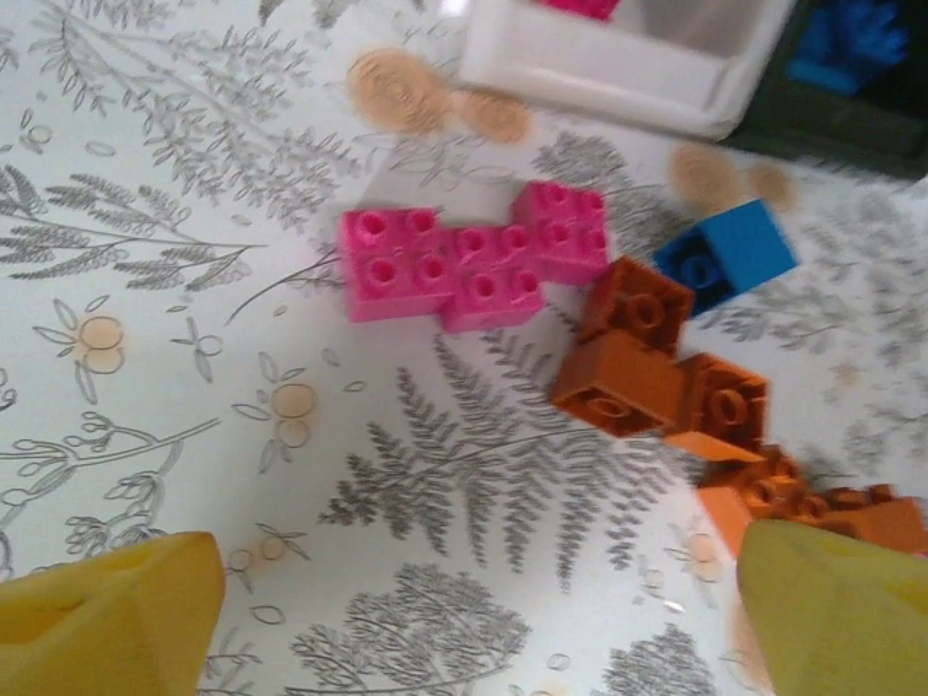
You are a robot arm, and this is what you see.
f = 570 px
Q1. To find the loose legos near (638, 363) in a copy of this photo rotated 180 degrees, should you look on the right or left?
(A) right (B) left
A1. B

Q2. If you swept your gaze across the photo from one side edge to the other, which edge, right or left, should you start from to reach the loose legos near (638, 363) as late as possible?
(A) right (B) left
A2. B

